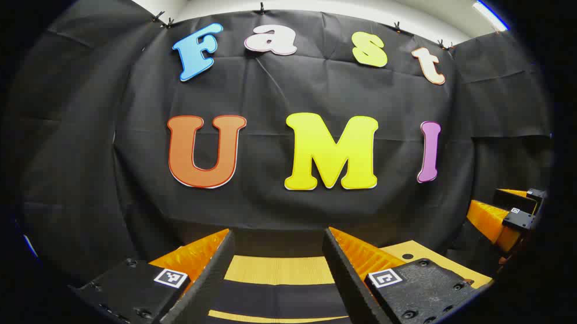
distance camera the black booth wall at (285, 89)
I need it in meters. 0.454 meters
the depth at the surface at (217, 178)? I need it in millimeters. 446 millimeters
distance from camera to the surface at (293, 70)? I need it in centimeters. 45.4 centimeters
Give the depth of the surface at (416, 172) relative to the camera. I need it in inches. 19.3 inches
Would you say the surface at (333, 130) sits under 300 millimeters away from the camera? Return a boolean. false
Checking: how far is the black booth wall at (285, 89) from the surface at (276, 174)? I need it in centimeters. 25.1 centimeters
